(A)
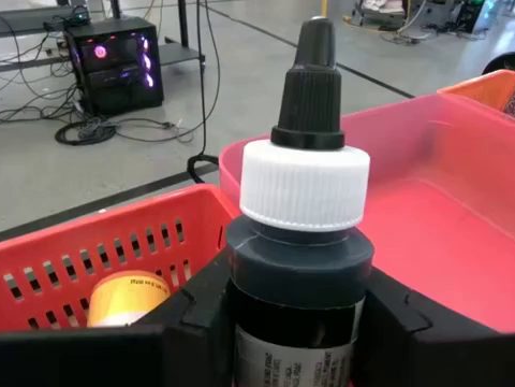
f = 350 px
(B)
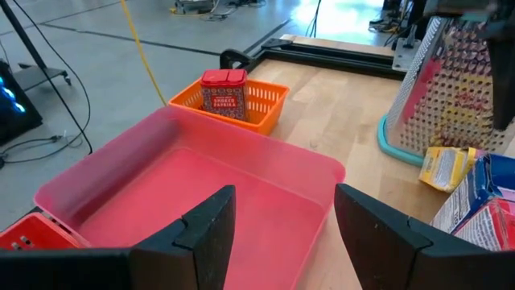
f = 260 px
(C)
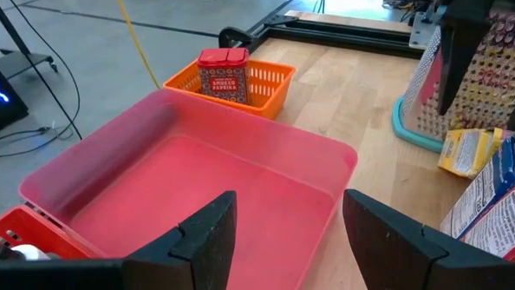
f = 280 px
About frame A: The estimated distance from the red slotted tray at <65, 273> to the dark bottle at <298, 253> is 0.113 metres.
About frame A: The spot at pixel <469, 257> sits 0.212 metres from the camera.
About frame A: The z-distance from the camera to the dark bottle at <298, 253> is 0.072 metres.
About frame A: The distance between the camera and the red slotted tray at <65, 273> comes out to 0.141 metres.
